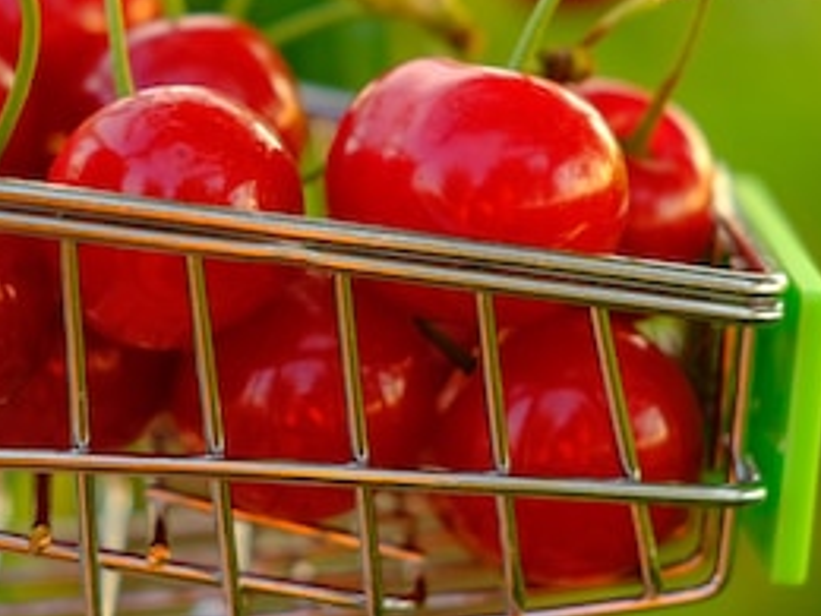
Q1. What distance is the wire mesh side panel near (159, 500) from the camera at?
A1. 25.4 centimetres

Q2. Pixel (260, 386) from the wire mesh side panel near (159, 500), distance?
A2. 1.8 centimetres

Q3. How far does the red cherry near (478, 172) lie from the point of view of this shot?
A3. 23.1 centimetres

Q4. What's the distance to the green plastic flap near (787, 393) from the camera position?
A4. 24.3 centimetres

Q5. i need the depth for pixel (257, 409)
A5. 24.2 centimetres

